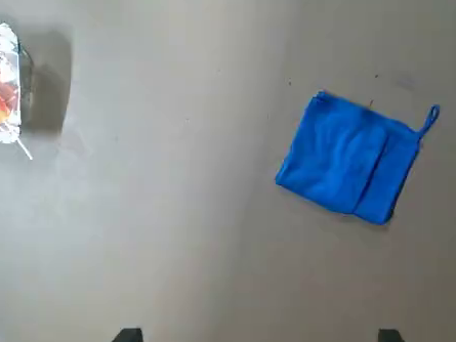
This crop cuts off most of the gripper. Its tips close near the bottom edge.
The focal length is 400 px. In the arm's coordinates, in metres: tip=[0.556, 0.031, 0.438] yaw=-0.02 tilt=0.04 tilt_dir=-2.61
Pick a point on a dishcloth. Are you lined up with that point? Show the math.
Dishcloth: pixel (351, 157)
Going straight down, the gripper lands at: (290, 191)
Gap right in the image ≈ 0.089 m
Gap up in the image ≈ 0.050 m
Image right, in the arm's axes = (cos(yaw), sin(yaw)) = (cos(-0.02), sin(-0.02)) = (1.000, -0.020)
Image up, in the arm's axes = (-sin(yaw), cos(yaw)) = (0.020, 1.000)
Move = gap right · image right + gap up · image up = 0.089 · (1.000, -0.020) + 0.050 · (0.020, 1.000) = (0.090, 0.048) m
New position = tip + move = (0.556, 0.031) + (0.090, 0.048) = (0.646, 0.079) m
Length of the move = √(0.090² + 0.048²) = 0.102 m
Lined up (within 0.02 m)? 0.102 ≥ 0.02, so no
